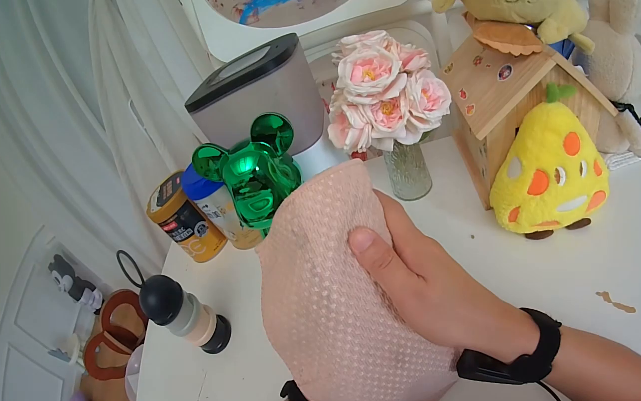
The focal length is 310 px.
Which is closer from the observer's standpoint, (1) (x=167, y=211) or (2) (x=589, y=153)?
(2) (x=589, y=153)

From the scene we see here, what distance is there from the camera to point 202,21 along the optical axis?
54.3 centimetres

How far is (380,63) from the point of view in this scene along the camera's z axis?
368mm

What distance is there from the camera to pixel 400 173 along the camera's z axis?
1.617 ft

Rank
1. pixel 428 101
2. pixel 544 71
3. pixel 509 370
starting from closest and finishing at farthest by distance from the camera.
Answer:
pixel 509 370 → pixel 544 71 → pixel 428 101

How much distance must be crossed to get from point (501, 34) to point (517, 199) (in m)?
0.216

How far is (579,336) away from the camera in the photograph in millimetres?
158

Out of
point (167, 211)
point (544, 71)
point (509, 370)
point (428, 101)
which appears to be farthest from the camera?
point (167, 211)

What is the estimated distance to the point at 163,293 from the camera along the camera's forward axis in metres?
0.413

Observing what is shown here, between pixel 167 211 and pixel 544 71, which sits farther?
pixel 167 211

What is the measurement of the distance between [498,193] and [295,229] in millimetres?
295

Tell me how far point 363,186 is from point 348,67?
226mm

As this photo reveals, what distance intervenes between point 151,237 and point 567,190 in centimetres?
132.4

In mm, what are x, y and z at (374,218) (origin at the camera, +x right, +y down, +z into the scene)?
(39, 13, 221)

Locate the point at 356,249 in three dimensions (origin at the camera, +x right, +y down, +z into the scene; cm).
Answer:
(2.4, 3.3, 20.5)

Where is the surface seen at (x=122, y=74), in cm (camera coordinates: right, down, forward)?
(-71.1, -43.1, 83.4)

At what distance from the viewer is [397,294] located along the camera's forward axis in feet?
0.614

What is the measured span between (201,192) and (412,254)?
44.0cm

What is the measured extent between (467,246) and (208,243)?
20.30 inches

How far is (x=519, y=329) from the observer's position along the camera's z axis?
16.6cm

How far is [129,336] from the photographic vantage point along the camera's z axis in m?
1.739

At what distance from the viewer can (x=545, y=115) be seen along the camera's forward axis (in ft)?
0.941
